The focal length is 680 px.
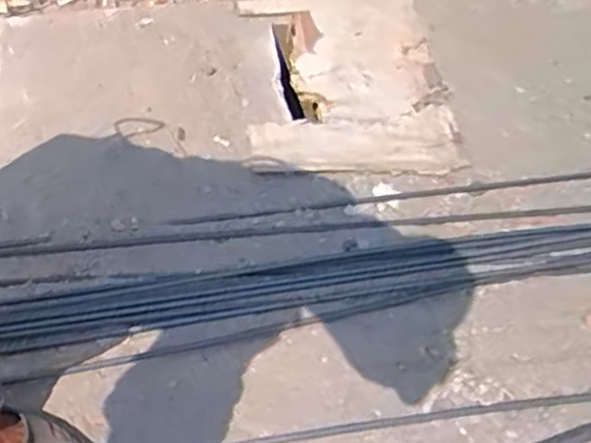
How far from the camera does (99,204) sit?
1063 mm

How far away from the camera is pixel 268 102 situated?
1208mm

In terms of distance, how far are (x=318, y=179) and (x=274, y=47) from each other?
327mm

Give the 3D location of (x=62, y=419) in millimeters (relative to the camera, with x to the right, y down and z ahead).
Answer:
(-306, 260, 878)

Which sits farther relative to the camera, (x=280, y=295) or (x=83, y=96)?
(x=83, y=96)

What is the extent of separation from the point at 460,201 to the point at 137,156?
52.3 centimetres

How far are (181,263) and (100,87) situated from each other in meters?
0.408

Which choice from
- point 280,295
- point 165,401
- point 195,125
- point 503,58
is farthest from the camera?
point 503,58

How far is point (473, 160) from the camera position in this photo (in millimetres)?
1154

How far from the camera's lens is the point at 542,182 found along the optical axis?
1.125m

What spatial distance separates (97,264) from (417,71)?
0.659m

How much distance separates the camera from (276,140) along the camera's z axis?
3.811ft

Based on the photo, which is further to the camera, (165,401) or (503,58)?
(503,58)

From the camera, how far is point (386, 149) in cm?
116.0

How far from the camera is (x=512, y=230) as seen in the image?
3.505 feet

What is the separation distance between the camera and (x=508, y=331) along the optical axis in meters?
0.985

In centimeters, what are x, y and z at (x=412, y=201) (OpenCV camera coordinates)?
(17.9, -3.3, 109.6)

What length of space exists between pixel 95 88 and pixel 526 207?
2.499 feet

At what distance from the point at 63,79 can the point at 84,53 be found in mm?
75

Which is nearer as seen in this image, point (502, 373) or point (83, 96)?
point (502, 373)

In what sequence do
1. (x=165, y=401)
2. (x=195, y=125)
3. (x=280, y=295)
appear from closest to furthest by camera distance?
(x=165, y=401)
(x=280, y=295)
(x=195, y=125)

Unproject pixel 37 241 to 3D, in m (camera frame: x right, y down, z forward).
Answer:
(-0.405, 0.033, 1.031)

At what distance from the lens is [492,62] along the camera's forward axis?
1.303 m
